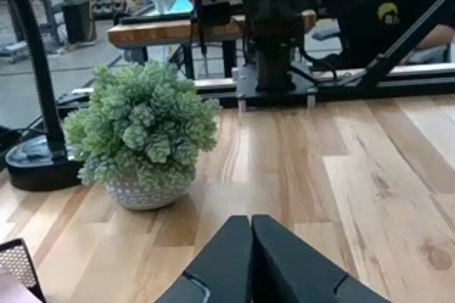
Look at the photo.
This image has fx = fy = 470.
- To tow the green plant further from the centre of the photo, which side of it should the rope be tied to, right or left?
= left
- Would a person facing the camera need to reach to their right to get the green plant?
= yes
